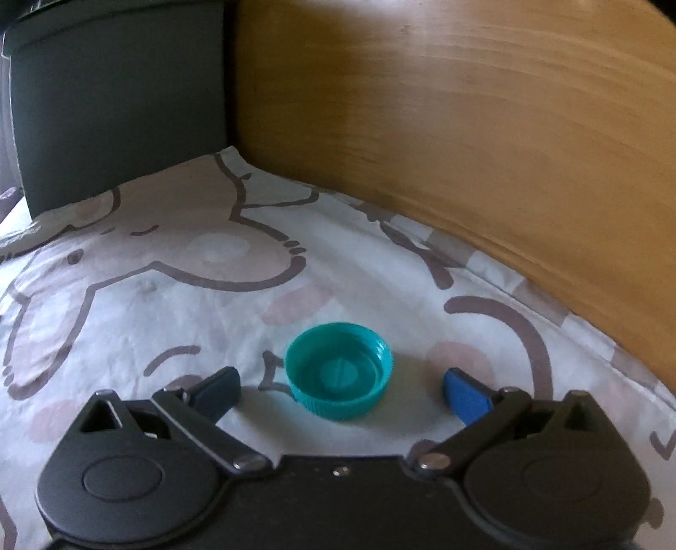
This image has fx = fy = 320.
(1) What width must the gripper clear to close on the teal bottle cap? A rough figure will do.
Solution: 2 inches
(2) the depth at the wooden panel? A rough figure will do.
Solution: 7 inches
